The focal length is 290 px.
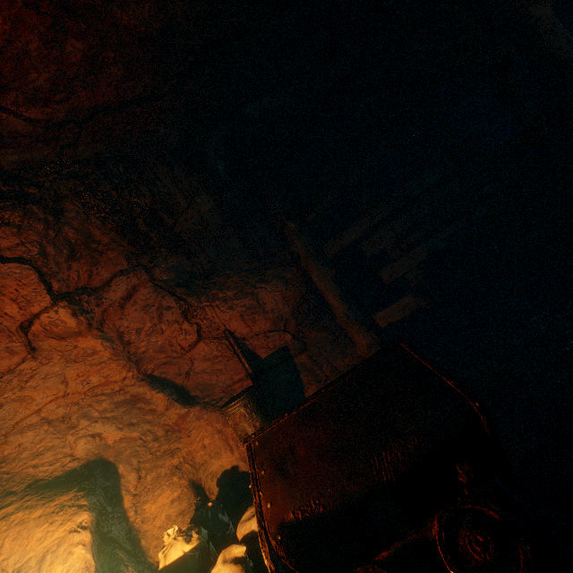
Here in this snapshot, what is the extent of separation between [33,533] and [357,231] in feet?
16.7

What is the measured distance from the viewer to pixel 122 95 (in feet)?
11.1

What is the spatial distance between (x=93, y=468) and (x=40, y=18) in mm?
4998

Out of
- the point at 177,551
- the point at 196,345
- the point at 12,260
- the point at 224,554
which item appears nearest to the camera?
the point at 224,554

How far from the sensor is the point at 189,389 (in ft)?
17.8

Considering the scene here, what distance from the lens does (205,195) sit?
502cm

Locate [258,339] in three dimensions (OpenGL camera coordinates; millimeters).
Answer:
(-518, -978, -5258)

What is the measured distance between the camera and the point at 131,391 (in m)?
4.83

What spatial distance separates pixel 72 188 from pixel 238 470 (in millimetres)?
4639

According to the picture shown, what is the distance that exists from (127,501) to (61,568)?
4.02ft

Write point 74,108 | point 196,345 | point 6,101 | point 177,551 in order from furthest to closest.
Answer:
point 196,345
point 74,108
point 6,101
point 177,551

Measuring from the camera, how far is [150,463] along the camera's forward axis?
429 cm

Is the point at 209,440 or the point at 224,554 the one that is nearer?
the point at 224,554

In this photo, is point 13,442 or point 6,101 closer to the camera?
point 6,101

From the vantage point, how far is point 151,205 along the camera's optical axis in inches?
181

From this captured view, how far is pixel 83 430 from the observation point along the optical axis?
13.7 feet

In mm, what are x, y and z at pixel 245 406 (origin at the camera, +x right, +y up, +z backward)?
(-554, -1638, -3896)

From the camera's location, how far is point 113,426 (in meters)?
4.34

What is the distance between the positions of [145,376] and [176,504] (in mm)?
2086

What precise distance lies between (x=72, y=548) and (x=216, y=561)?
4.73ft

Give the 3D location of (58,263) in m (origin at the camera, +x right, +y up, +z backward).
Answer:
(-3.16, 0.32, -3.98)

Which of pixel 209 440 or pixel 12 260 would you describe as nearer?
pixel 12 260

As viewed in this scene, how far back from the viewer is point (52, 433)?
4.02 meters
